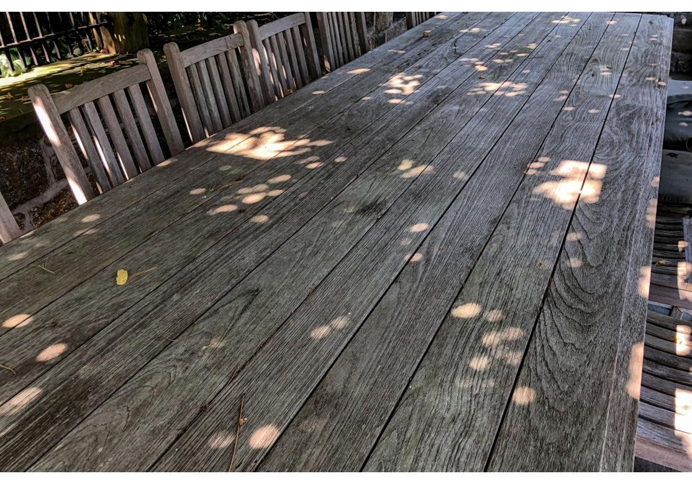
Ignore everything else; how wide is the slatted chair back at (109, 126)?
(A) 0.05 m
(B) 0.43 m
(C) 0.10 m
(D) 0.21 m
B
